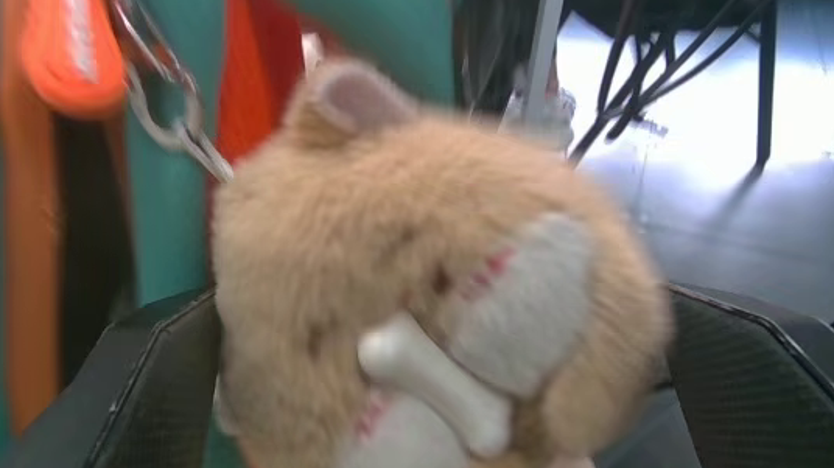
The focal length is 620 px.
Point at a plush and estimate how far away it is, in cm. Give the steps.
Position in the image: (433, 384)
Opposite edges: (231, 181), (574, 456)
Size in the image = sqrt((574 - 231)**2 + (456 - 181)**2) = 440 px
Physical size ~ 6.3 cm
Depth = focal length * physical size / size in the image = 620 * 6.3 / 440 = 8.9 cm
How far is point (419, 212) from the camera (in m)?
0.08
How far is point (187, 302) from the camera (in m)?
0.09
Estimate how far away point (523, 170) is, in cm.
8.4
